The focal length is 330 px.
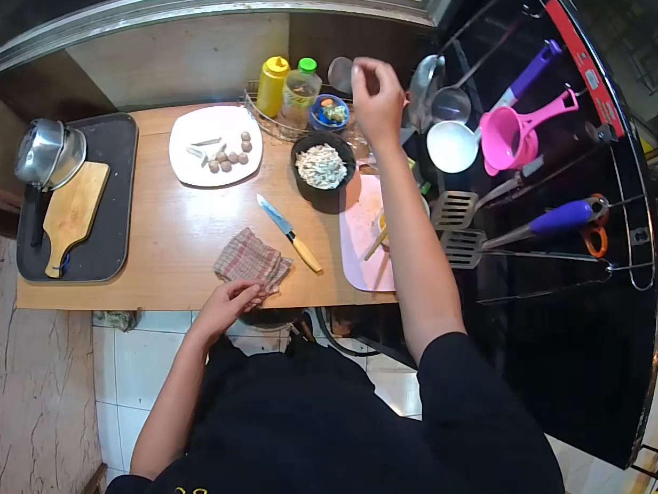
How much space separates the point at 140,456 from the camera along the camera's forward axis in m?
0.31

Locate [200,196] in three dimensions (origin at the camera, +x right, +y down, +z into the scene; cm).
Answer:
(-29.0, -11.9, 70.8)

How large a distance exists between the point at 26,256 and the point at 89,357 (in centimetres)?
82.6

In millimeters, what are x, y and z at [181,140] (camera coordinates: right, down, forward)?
(-349, -268, 713)

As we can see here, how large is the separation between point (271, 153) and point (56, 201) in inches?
21.92

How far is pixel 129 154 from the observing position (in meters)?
0.68

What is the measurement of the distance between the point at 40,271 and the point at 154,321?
76.1 cm

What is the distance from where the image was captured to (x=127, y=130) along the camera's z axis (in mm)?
686

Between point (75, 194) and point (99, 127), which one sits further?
point (99, 127)

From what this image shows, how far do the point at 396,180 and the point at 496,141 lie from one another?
0.18m

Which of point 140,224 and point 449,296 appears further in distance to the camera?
point 140,224

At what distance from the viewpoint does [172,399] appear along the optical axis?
1.218 ft

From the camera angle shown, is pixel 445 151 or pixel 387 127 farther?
pixel 445 151

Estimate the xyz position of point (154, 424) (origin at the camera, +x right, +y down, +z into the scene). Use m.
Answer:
(-0.222, 0.239, 0.345)

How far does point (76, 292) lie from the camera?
0.59 metres

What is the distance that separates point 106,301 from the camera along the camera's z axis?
61.2 centimetres

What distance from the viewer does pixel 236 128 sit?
747 millimetres

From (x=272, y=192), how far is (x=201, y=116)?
0.27 meters

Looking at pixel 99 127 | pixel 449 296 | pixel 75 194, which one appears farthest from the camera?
pixel 99 127

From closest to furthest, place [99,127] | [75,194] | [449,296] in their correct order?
[449,296]
[75,194]
[99,127]

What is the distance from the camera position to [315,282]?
73.1 centimetres

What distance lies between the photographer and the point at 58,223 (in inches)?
23.06

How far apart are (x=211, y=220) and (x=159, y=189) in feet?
0.49
